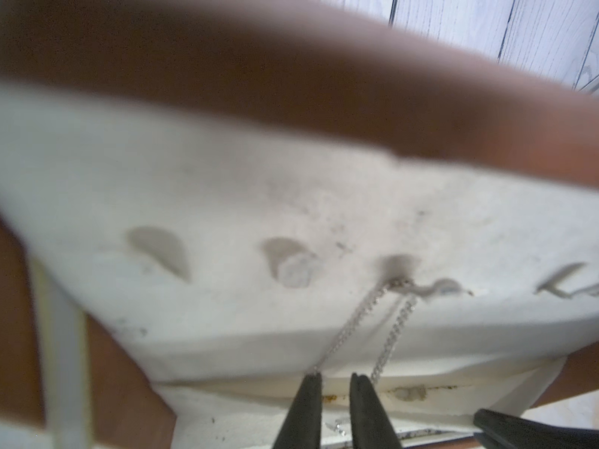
From where the picture was taken, pixel (527,16) is about 344mm away.
Between pixel (35,269) and pixel (407,24), the one lying at greater depth is pixel (407,24).
Checking pixel (549,405) against pixel (581,34), the one with less depth is pixel (549,405).
Seen from the camera, pixel (504,25) lies at a depth of 351mm.
The image puts pixel (459,17) at a depth of 340mm.
Pixel (407,24) and pixel (527,16) are 185mm apart.
